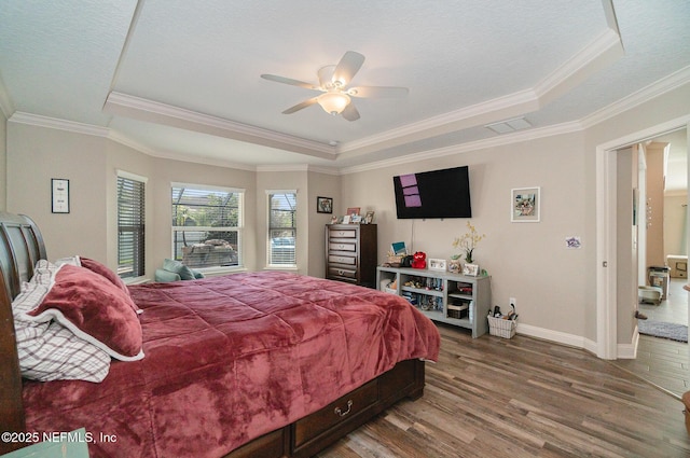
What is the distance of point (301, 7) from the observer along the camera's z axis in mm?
1881

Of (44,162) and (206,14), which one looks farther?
(44,162)

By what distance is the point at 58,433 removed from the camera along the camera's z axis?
1012 mm

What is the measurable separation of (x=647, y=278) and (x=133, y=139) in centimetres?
894

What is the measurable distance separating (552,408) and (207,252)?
4.88m

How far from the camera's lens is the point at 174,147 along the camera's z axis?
14.0 feet

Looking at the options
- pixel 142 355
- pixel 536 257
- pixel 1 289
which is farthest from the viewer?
pixel 536 257

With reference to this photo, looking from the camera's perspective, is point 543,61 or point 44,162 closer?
point 543,61

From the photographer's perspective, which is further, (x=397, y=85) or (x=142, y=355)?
(x=397, y=85)

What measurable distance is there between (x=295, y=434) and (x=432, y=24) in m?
2.68

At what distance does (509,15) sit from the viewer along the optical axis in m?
1.95

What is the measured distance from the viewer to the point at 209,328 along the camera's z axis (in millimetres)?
1627

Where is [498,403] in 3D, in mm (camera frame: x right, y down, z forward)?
(1179, 1341, 2307)

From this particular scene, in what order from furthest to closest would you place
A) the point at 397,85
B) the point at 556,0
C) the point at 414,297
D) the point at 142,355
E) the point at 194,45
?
1. the point at 414,297
2. the point at 397,85
3. the point at 194,45
4. the point at 556,0
5. the point at 142,355

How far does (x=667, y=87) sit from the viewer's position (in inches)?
92.6

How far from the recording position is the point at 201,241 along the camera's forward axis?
5.00 m

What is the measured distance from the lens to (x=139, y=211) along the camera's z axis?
4.30 meters

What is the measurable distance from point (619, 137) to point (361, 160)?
3.24m

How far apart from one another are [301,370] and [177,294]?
1406mm

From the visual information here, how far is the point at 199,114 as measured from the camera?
3568mm

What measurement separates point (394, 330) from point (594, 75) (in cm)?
251

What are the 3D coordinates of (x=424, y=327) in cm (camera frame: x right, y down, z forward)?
(63, 79, 240)

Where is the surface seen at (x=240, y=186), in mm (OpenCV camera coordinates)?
(-1857, -751, 5363)
